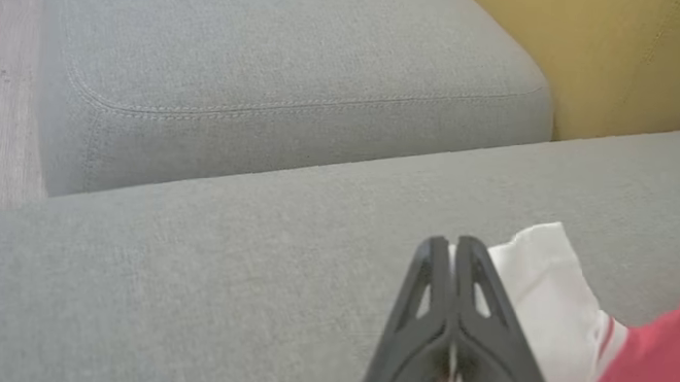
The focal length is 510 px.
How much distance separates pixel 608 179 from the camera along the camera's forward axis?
409 mm

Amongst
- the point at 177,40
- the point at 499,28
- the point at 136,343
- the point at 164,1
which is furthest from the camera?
the point at 499,28

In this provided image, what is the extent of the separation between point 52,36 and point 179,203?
328 millimetres

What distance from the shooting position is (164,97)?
47.8cm

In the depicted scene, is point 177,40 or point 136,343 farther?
point 177,40

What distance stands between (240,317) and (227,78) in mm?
285

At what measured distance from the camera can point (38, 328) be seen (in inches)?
10.36

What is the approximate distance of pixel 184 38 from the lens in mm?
519

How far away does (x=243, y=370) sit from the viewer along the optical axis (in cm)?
24.9

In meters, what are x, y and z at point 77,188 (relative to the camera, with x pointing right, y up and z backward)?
(-0.221, 0.001, -0.485)

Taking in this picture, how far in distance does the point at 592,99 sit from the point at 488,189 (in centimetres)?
36.2

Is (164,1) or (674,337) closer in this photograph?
(674,337)

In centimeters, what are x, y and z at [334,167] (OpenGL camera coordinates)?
(-0.3, 1.8, -39.3)

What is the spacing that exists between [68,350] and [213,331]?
6.2 cm

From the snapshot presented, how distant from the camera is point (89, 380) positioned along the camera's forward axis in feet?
0.80

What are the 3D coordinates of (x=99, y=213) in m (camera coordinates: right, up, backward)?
(-0.140, -0.014, -0.332)

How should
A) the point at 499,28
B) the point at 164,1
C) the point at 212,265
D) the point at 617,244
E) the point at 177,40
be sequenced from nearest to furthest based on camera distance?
the point at 212,265 < the point at 617,244 < the point at 177,40 < the point at 164,1 < the point at 499,28

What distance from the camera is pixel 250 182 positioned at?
368 millimetres

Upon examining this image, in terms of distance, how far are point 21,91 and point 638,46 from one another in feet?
3.38

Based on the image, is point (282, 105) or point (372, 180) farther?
point (282, 105)

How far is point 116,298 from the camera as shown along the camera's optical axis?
28.0 centimetres

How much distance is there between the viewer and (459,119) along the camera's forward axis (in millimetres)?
569

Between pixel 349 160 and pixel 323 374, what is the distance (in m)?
0.31
